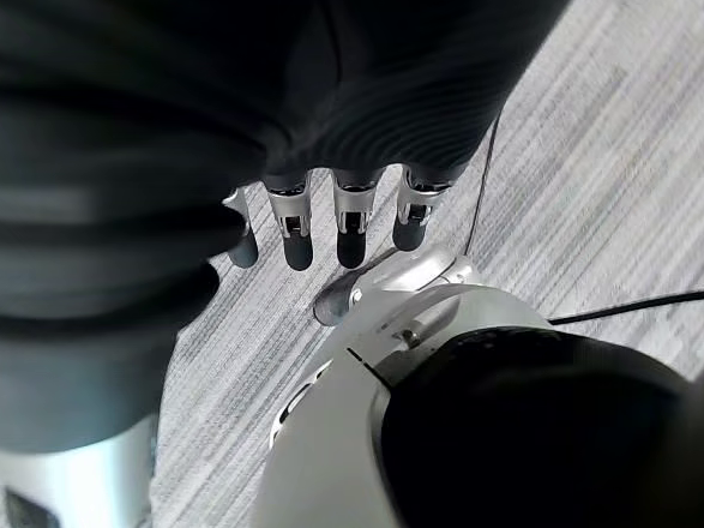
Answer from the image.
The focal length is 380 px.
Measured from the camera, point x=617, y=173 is 63.3 centimeters away.
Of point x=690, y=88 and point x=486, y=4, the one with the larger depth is point x=690, y=88.
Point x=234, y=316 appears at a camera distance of 61.4 centimeters.
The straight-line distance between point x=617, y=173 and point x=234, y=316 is 65.2 centimeters.
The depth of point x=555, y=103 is 59.9 centimeters.
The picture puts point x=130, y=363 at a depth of 6.2 centimeters.
